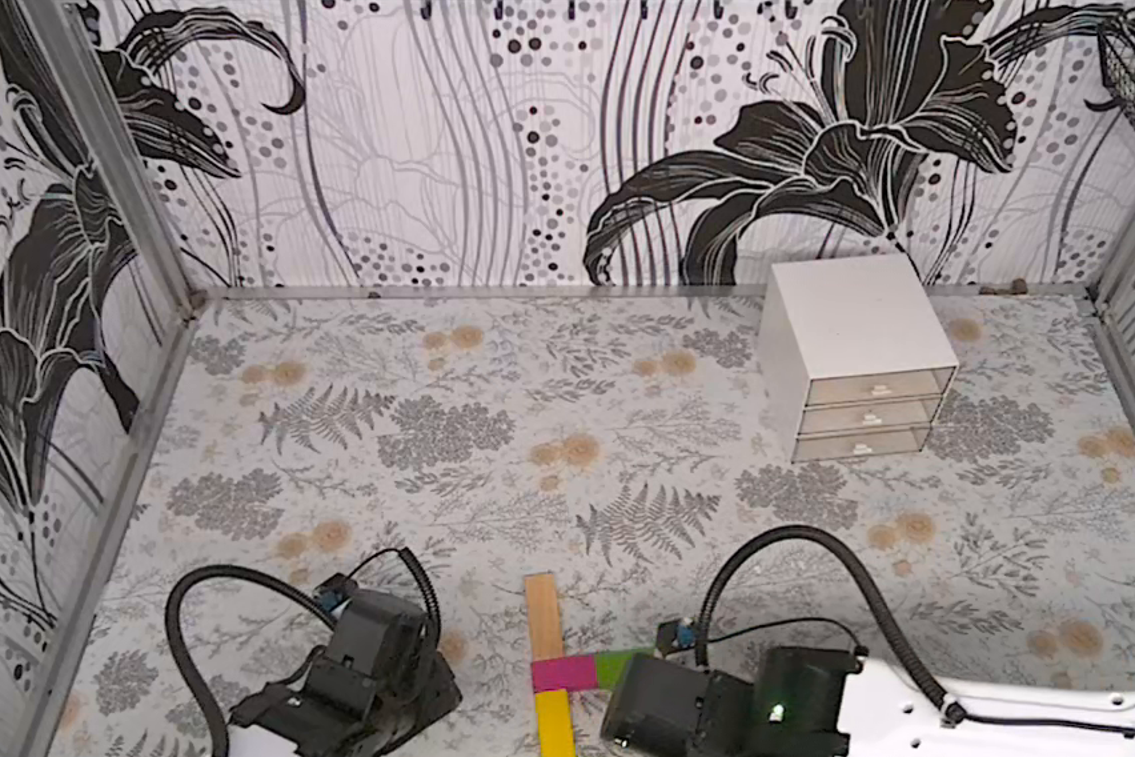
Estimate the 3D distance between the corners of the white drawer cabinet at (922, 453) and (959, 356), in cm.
14.3
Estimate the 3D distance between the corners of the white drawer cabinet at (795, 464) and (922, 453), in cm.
14.9
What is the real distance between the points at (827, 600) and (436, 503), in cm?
41.9
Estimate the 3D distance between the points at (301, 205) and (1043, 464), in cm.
90.5
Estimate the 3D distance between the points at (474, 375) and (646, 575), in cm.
33.0
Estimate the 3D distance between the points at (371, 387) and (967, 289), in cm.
77.0
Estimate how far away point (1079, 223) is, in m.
1.202
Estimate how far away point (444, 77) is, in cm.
104.7
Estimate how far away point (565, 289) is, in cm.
127.4
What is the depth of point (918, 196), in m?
1.176
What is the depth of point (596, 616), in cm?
95.7
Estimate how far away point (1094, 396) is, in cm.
113.4
